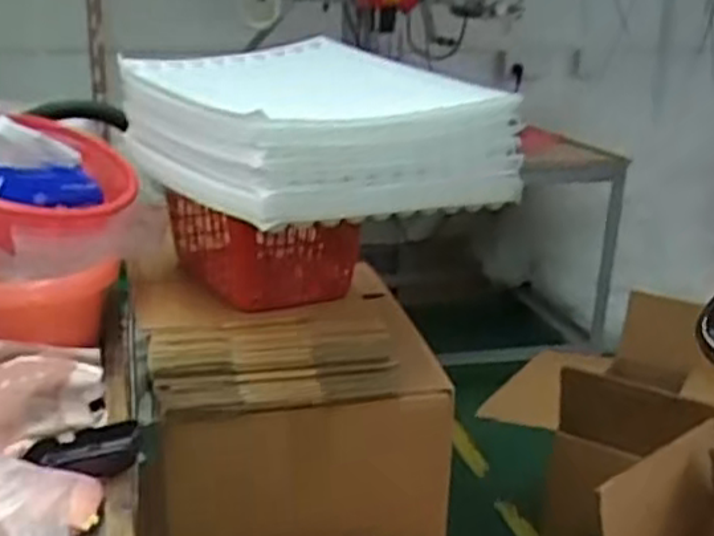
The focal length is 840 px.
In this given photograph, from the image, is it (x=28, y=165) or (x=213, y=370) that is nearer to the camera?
(x=213, y=370)

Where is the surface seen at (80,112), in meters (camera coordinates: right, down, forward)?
(-0.388, -0.218, 1.166)

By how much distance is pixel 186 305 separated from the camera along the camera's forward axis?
36.48 inches

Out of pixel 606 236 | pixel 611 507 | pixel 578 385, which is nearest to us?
pixel 611 507

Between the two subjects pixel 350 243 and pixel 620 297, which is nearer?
pixel 350 243

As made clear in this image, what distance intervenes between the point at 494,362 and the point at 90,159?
4.850ft

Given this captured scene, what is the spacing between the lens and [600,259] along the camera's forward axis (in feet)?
7.693

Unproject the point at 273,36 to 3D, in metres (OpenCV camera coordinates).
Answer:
(-0.182, -0.503, 1.831)

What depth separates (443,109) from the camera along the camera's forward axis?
833 mm

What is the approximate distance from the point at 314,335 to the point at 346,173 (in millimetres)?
209

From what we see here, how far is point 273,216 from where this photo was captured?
2.452 ft

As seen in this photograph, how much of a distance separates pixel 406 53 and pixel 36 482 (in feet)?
5.874

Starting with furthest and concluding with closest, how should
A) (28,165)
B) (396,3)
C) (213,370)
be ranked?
(396,3), (28,165), (213,370)

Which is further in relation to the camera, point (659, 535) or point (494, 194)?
point (659, 535)

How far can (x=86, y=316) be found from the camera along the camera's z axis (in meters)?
0.870

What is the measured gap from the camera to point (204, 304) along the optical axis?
0.947 meters

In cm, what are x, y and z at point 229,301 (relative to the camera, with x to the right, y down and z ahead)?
(-14.7, 3.9, 96.8)

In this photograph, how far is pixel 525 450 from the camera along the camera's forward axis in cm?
189.0

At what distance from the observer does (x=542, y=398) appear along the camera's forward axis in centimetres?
168.1

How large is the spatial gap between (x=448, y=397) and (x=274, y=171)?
13.60 inches

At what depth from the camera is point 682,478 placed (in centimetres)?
120.2

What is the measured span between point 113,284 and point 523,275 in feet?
6.093

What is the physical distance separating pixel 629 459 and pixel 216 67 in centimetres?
100.6
